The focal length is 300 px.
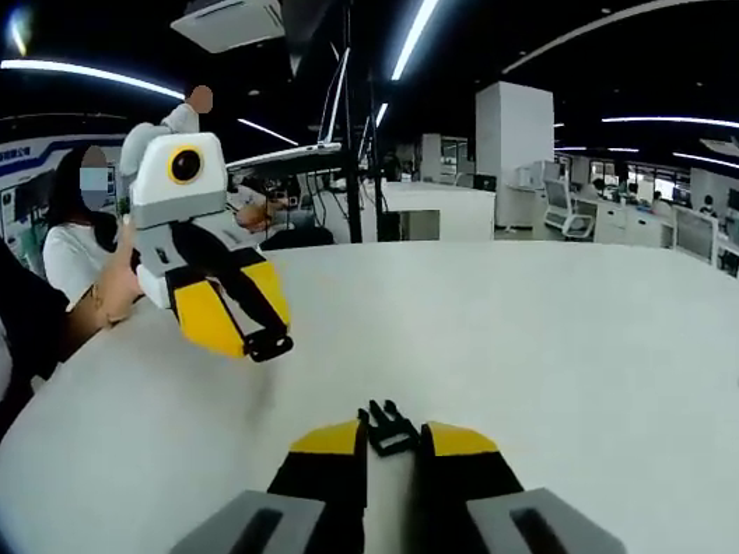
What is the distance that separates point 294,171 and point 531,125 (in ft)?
14.650

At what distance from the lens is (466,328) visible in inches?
8.33

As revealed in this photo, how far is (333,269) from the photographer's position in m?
0.361

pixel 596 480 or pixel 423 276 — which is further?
pixel 423 276

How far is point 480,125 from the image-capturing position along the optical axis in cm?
429.8

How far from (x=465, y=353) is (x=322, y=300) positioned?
5.72 inches

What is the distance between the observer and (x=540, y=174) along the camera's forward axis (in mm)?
3265

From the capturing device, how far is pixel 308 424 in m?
0.133

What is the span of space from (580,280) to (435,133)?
18.413ft

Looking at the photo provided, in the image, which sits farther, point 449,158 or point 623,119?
point 449,158

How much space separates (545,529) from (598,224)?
307.9cm

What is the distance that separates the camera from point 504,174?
391.9 centimetres

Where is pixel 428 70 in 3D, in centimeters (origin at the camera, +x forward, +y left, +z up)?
(382.8, -84.7, 334.5)

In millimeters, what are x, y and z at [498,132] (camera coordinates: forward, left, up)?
(3810, -1904, 2262)

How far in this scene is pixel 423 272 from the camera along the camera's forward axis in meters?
0.332

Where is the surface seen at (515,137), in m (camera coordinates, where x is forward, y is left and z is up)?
(3.738, -2.152, 2.177)

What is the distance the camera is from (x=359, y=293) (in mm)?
287

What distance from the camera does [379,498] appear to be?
9.2cm

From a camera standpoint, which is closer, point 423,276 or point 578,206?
point 423,276

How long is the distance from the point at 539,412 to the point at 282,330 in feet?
0.462

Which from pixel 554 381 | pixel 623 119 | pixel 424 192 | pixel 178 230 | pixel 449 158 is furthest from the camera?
pixel 449 158

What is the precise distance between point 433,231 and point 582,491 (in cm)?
196.3

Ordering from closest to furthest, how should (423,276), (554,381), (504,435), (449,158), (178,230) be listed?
(504,435)
(554,381)
(178,230)
(423,276)
(449,158)
